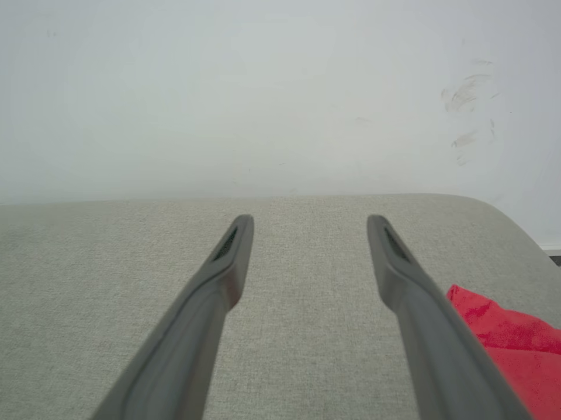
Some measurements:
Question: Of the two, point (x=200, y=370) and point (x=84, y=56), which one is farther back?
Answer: Point (x=84, y=56)

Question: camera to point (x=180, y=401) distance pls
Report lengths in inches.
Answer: Around 2.2 inches

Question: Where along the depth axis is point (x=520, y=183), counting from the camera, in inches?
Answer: Around 22.8 inches

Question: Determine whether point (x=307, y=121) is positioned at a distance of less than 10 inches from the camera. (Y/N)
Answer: N

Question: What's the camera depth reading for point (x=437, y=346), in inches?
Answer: Around 2.4 inches

